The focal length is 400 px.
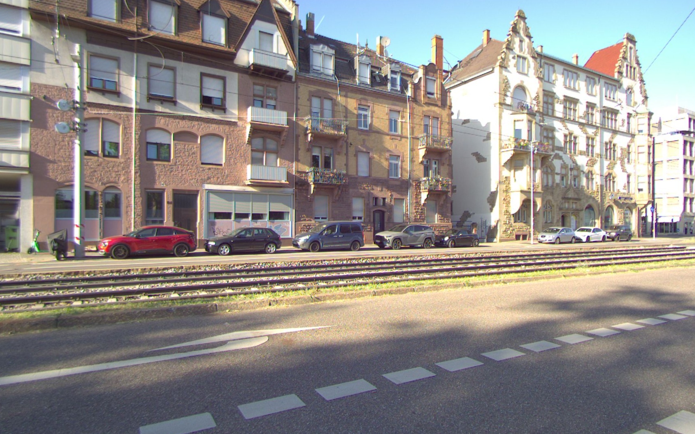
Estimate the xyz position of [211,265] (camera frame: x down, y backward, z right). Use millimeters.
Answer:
(1605, -13707, -4659)

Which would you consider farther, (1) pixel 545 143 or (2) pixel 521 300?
(1) pixel 545 143

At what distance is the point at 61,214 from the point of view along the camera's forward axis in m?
21.4

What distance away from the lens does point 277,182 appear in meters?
27.2

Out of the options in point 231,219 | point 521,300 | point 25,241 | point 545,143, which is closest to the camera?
point 521,300

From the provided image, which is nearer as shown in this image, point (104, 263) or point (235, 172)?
point (104, 263)

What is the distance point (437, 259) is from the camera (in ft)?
59.2

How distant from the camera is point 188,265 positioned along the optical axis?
533 inches

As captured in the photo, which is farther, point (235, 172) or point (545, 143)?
point (545, 143)

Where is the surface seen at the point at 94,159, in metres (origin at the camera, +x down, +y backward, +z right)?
(-3.03, -21.94, -13.85)

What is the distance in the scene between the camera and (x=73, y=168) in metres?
18.6

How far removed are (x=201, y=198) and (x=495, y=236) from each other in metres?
26.7

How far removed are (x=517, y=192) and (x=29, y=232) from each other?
37.0 meters

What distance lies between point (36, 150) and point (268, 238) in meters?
12.6

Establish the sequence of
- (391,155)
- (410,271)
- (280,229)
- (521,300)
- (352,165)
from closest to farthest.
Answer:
(521,300)
(410,271)
(280,229)
(352,165)
(391,155)

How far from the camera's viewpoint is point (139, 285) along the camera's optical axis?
9.67 metres

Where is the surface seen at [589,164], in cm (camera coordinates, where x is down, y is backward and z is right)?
(-585, -4674, 2793)

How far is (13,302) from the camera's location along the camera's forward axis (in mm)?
8001

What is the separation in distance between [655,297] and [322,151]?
23.3 meters

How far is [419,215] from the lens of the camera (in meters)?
33.4

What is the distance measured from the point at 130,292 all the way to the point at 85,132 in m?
17.0

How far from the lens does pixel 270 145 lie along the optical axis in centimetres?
2731

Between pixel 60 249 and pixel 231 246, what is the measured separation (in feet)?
24.6
